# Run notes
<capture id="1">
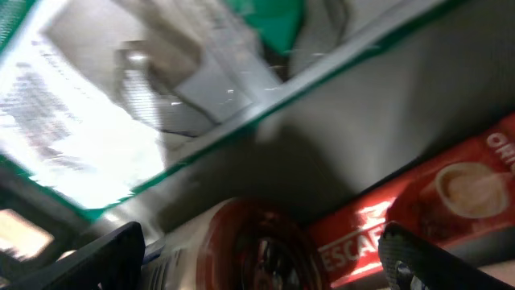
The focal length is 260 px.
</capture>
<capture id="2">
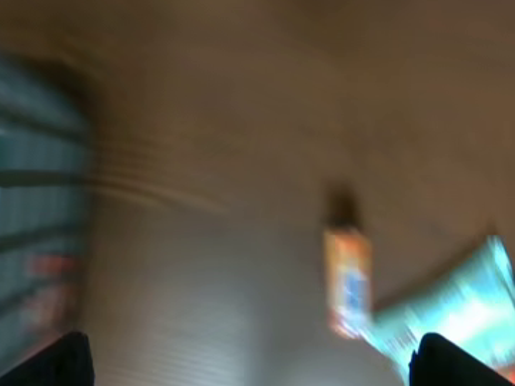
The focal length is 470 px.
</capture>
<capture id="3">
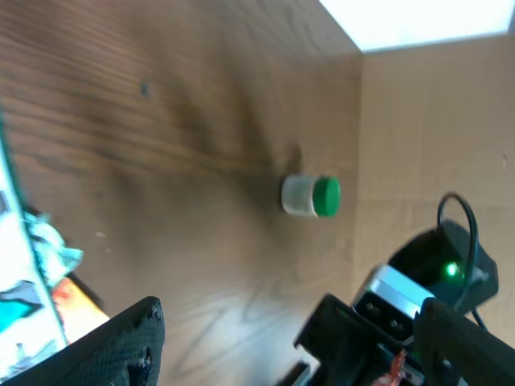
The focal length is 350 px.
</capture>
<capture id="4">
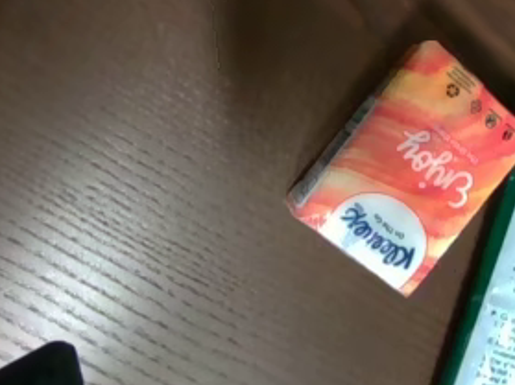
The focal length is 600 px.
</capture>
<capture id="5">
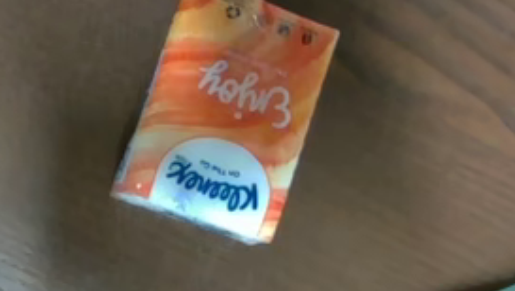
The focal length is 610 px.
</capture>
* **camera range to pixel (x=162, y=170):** 18.7 cm
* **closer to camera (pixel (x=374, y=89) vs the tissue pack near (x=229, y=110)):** the tissue pack near (x=229, y=110)
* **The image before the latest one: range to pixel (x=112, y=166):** 22.1 cm
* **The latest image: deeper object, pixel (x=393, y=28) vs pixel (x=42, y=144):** pixel (x=393, y=28)
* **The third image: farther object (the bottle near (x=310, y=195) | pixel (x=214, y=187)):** the bottle near (x=310, y=195)
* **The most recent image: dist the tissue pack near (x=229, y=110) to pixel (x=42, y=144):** 6.6 cm
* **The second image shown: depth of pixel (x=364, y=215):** 39.6 cm
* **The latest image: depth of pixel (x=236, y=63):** 19.7 cm
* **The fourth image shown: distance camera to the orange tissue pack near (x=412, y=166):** 19.6 cm
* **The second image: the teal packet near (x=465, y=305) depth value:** 38.8 cm
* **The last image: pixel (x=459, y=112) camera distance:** 24.8 cm
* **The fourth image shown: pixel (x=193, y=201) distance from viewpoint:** 22.5 cm
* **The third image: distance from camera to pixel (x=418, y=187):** 90.9 cm
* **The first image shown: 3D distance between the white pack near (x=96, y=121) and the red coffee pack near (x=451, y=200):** 12.3 cm
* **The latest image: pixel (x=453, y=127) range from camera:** 24.7 cm
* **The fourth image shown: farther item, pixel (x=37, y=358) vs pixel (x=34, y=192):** pixel (x=34, y=192)
